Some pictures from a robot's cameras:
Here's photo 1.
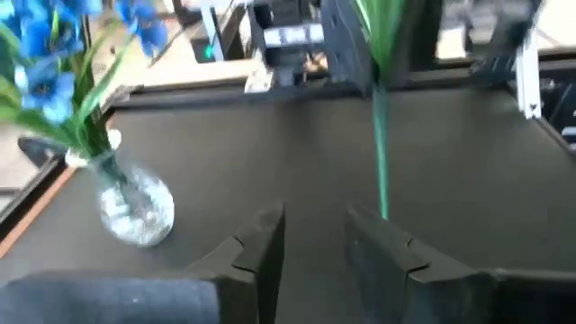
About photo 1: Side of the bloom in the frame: left.
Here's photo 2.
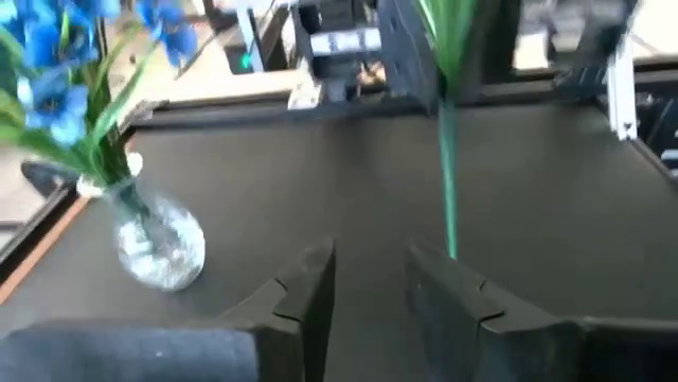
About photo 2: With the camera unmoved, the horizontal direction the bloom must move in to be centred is right.
